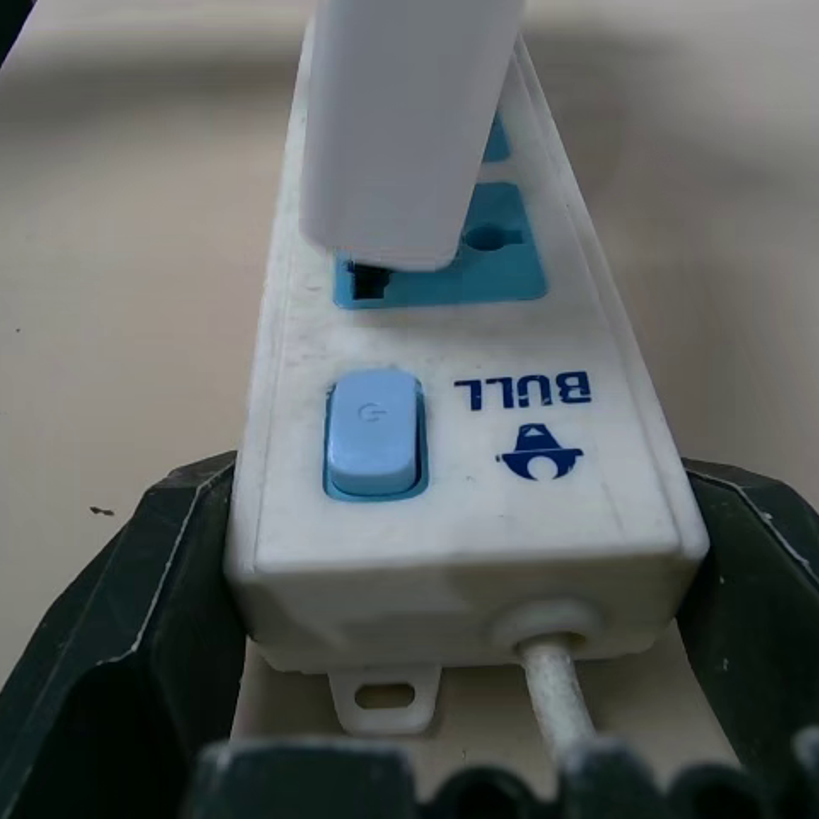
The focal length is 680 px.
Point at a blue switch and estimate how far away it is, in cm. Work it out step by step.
Position in the image: (371, 456)
Edge pixels: (328, 432), (417, 432)
Apparent size = 417 - 328 = 89 px
Actual size: about 1.0 cm
Depth = focal length * actual size / apparent size = 680 * 1.0 / 89 = 7.6 cm
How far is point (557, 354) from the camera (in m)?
0.09
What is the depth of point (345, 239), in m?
0.09
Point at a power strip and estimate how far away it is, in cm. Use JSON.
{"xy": [550, 521], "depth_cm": 7.4}
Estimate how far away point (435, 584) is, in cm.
7.4
